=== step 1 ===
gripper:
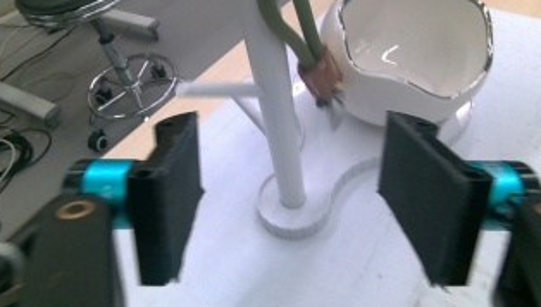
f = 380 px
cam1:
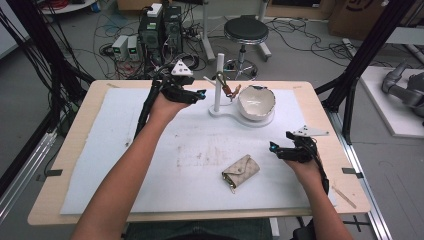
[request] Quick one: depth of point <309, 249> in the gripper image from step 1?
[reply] 28.3 cm
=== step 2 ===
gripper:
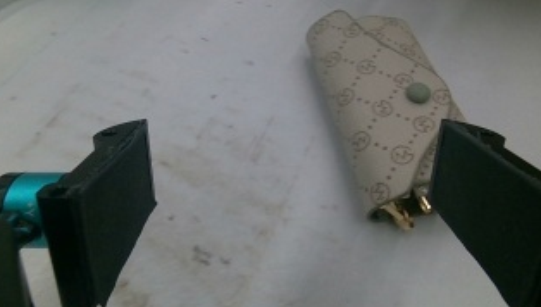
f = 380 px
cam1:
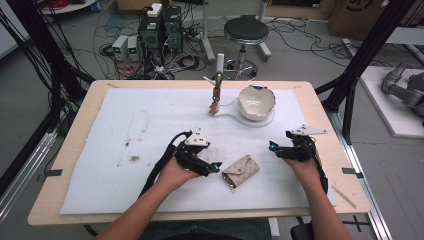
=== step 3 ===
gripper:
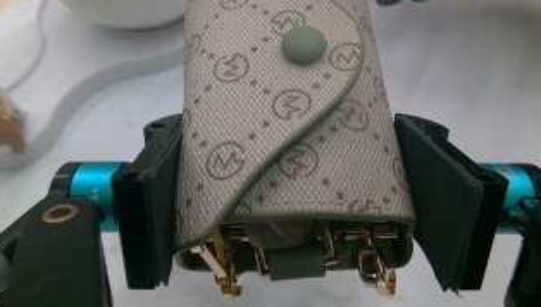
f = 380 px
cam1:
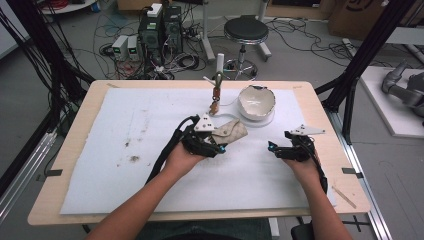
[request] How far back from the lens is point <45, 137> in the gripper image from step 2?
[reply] 17.3 cm
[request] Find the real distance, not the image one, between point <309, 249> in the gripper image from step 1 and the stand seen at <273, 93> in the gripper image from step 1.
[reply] 13.5 cm
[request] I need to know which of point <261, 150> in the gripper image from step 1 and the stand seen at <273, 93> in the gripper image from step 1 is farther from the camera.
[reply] Point <261, 150> in the gripper image from step 1
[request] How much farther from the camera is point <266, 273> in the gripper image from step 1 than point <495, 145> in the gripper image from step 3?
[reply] 5.4 cm
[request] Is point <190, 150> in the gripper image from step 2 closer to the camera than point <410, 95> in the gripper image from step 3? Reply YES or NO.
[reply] YES
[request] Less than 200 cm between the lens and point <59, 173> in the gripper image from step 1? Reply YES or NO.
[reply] YES
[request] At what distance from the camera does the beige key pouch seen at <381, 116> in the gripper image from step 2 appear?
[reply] 16.1 cm
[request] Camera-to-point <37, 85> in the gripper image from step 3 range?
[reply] 24.8 cm
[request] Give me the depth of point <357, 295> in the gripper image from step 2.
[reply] 14.9 cm
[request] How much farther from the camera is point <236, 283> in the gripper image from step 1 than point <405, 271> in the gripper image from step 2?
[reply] 11.8 cm
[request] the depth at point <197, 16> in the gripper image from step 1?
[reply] 164.7 cm
